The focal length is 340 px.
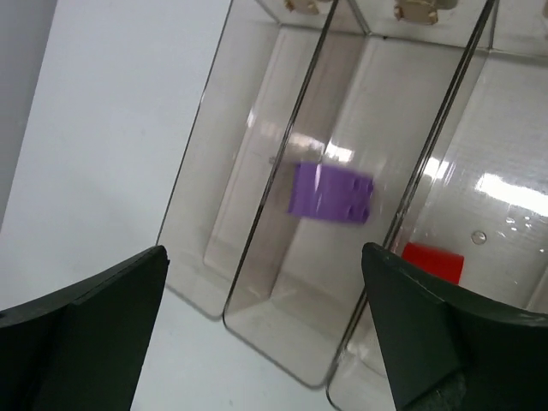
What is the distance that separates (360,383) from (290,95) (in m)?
0.22

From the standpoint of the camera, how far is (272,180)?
0.21 metres

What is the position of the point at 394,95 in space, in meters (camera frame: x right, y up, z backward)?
(0.082, 0.078, -0.232)

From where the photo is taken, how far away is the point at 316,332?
25.5 cm

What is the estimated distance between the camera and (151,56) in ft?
1.17

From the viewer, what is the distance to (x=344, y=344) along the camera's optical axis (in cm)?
18.3

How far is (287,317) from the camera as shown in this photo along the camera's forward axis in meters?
0.27

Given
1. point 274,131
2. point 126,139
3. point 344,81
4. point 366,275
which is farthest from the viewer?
point 126,139

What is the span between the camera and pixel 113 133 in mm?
384

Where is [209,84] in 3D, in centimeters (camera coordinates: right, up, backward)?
(-4.7, 8.8, -23.9)

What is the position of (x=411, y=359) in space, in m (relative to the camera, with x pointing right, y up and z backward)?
(0.039, -0.043, -0.096)

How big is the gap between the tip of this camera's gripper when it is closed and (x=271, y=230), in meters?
0.09

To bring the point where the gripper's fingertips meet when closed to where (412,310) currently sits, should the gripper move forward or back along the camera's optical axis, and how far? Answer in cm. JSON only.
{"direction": "back", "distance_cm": 5.5}

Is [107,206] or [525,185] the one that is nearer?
[525,185]

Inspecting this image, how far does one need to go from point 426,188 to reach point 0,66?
629mm

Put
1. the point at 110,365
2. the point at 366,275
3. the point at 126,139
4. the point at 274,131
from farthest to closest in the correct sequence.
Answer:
the point at 126,139
the point at 274,131
the point at 366,275
the point at 110,365

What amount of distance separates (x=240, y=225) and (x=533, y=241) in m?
0.20

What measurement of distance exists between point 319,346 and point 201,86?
252mm

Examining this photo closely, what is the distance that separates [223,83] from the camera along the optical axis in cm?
25.5

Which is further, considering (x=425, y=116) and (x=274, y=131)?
(x=274, y=131)

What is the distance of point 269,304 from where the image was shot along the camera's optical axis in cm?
27.7

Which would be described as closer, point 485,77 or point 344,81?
point 485,77

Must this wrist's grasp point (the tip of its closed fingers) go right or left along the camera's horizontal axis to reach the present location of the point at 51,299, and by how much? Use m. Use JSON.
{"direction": "left", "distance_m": 0.054}

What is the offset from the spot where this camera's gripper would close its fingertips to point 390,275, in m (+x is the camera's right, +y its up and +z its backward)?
(0.043, -0.003, 0.037)

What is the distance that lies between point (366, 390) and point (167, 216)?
19.2 cm

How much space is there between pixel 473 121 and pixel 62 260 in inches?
18.48

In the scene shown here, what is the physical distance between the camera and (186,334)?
1.049 feet
